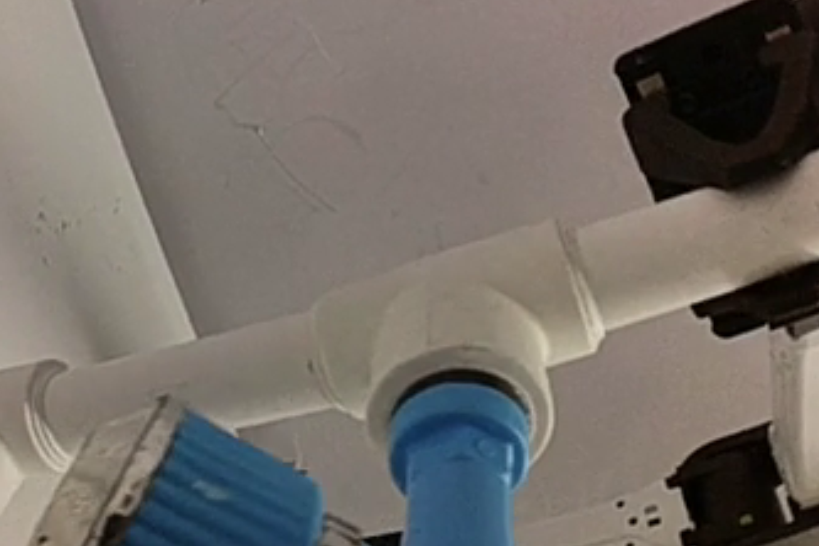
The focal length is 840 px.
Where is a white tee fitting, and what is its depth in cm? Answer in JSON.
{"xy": [498, 306], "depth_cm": 17.2}
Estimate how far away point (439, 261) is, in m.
0.185
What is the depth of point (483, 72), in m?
0.672
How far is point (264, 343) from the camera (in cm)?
19.9
